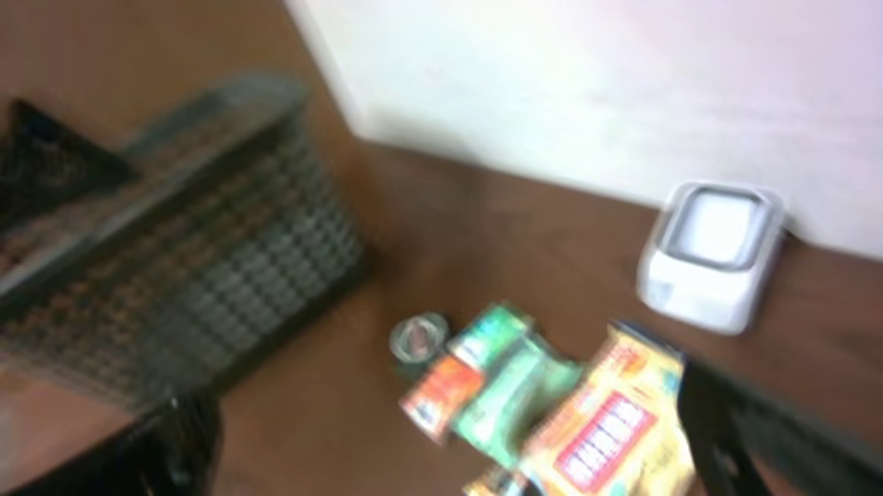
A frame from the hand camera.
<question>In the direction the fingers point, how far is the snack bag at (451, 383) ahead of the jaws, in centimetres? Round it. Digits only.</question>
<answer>28</answer>
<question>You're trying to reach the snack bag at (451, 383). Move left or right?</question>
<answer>right</answer>
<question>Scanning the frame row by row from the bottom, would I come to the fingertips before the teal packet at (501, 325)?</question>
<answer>yes</answer>
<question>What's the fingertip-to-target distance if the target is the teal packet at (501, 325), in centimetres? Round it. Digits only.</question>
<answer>39</answer>
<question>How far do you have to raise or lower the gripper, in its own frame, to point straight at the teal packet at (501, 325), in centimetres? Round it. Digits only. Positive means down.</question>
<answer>21</answer>
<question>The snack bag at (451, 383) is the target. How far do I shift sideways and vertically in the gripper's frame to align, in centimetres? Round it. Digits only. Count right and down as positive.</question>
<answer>(1, 24)</answer>
